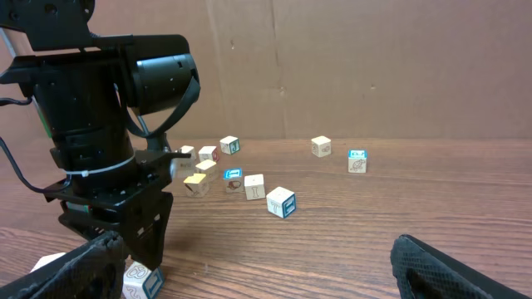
Q: Given the gripper's current pointing direction, how far ahead of the fingertips is the pale cube at (x=281, y=196)?
A: Along the gripper's pointing direction, the pale cube at (x=281, y=196) lies ahead of the fingertips by 25 cm.
Q: Must the end effector translate rightward to align with the pale cube at (x=281, y=196)? Reply YES or NO.
A: YES
